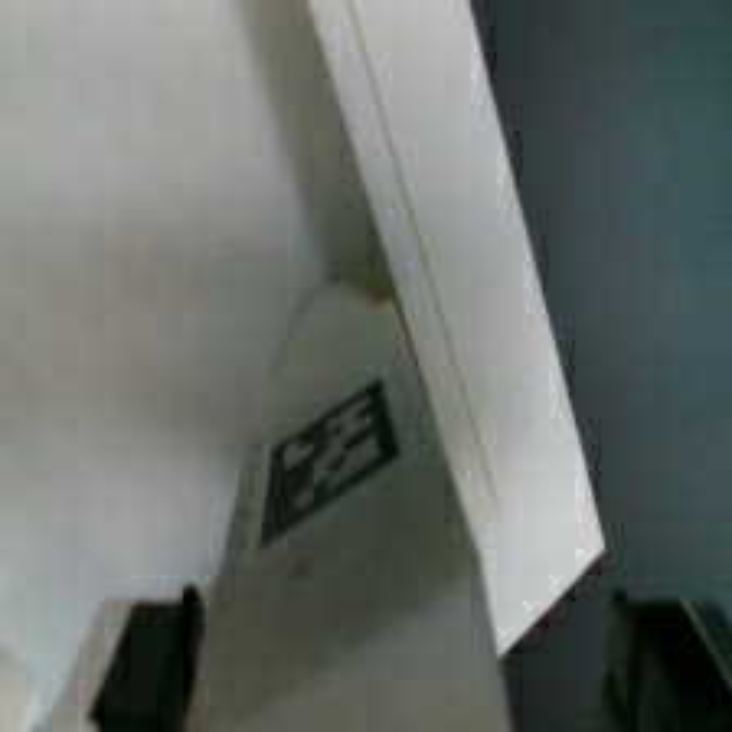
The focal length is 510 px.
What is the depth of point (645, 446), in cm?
15.1
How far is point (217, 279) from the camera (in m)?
0.129
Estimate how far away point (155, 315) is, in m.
0.128
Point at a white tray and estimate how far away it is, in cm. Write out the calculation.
Pixel: (459, 295)
Opposite edges: (409, 327), (541, 288)
Apparent span = √((541 - 409)² + (327 - 288)²) = 138 px
True span ≈ 2.8 cm
Depth = focal length · true span / apparent span = 510 · 2.8 / 138 = 10.3 cm
